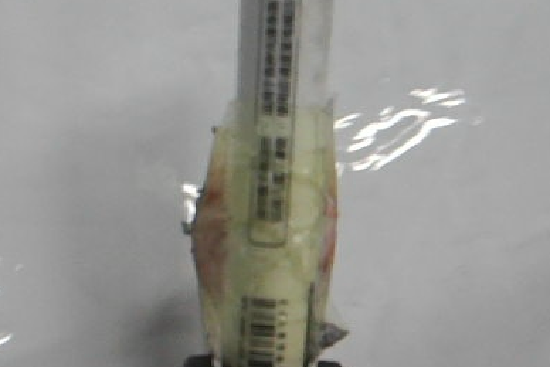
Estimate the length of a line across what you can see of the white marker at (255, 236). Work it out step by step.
True span ~ 2.0 cm
Edge pixels: (193, 236), (333, 238)
Span in the image = sqrt((333 - 193)**2 + (238 - 236)**2) = 140 px
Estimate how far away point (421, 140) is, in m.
0.19
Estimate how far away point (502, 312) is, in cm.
20.3
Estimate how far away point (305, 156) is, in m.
0.09
